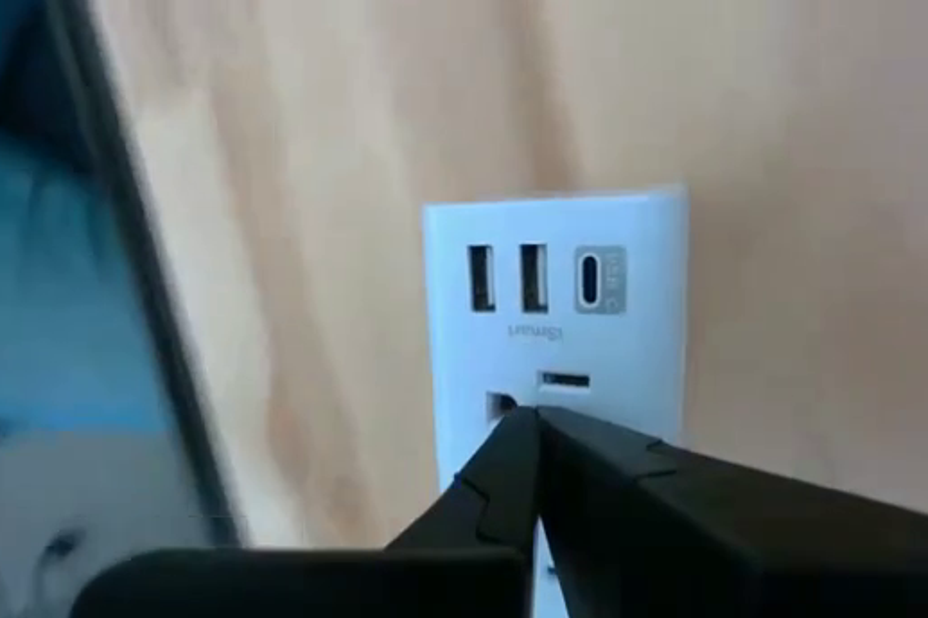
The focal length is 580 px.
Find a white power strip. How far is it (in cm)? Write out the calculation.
Location: (557, 342)
Edge pixels: (432, 346), (683, 331)
Apparent span = sqrt((683 - 432)^2 + (346 - 331)^2) = 251 px
Physical span: about 4.6 cm
Distance = focal length * physical span / apparent span = 580 * 4.6 / 251 = 10.6 cm
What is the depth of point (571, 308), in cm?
10.1
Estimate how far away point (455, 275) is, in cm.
10.9
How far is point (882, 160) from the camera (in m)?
0.10
